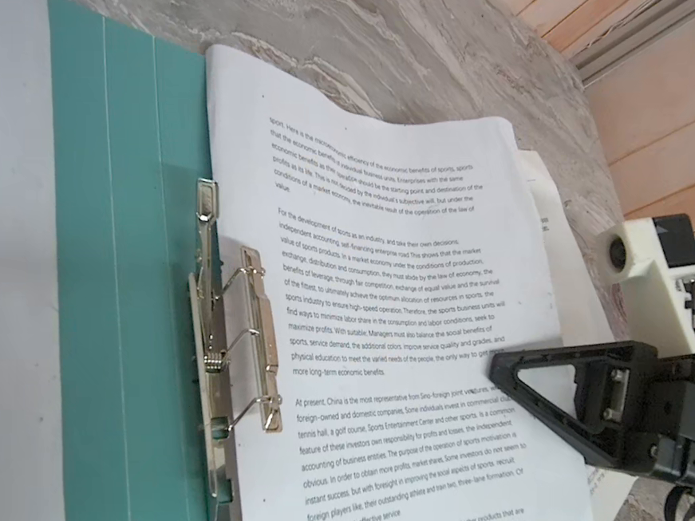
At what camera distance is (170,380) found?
0.197m

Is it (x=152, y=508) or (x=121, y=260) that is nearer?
(x=152, y=508)

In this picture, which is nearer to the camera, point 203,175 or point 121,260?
point 121,260

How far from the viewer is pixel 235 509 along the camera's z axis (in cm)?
19.3

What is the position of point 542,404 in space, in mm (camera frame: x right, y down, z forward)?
(111, 78, 295)

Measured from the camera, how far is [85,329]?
184mm

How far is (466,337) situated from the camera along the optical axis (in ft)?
1.083

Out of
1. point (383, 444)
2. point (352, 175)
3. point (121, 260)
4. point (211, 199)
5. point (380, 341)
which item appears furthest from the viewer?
point (352, 175)

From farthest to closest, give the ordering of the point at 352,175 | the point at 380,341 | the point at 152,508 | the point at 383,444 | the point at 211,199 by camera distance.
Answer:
the point at 352,175 → the point at 380,341 → the point at 383,444 → the point at 211,199 → the point at 152,508

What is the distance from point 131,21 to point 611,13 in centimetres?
67.6

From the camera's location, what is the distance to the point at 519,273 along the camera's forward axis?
0.380 meters

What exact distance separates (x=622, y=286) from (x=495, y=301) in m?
0.079

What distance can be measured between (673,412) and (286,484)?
198 mm

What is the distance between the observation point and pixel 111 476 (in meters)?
0.172

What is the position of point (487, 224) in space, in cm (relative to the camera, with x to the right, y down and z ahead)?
(10.0, -2.2, 38.3)

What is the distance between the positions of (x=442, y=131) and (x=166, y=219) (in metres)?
0.239

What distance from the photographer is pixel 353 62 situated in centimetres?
35.9

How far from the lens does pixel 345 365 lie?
0.841 ft

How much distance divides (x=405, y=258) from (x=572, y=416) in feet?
0.413

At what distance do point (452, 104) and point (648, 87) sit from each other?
45.4 cm

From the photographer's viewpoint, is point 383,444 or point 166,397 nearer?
point 166,397

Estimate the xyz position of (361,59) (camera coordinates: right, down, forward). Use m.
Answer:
(0.010, -0.122, 0.368)

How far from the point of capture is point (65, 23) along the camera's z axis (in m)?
0.223
